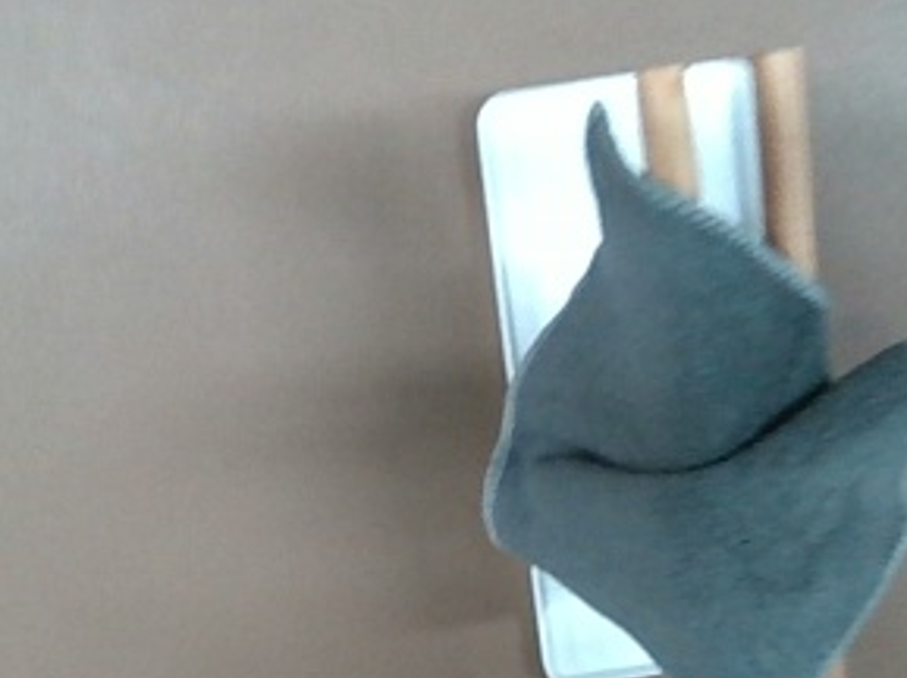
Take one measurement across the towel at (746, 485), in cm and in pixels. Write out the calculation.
Actual size: about 13.6 cm
Endpoints: (537, 340), (886, 582)
Size in pixels = sqrt((886 - 537)^2 + (582 - 340)^2) = 425 px
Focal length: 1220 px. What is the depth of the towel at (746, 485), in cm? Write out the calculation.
Depth = focal length * actual size / size in pixels = 1220 * 13.6 / 425 = 39.0 cm
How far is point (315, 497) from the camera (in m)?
0.49
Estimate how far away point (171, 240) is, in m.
0.47
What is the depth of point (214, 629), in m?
0.50
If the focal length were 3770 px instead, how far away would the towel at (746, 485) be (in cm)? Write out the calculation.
Depth = focal length * actual size / size in pixels = 3770 * 13.6 / 425 = 120.6 cm
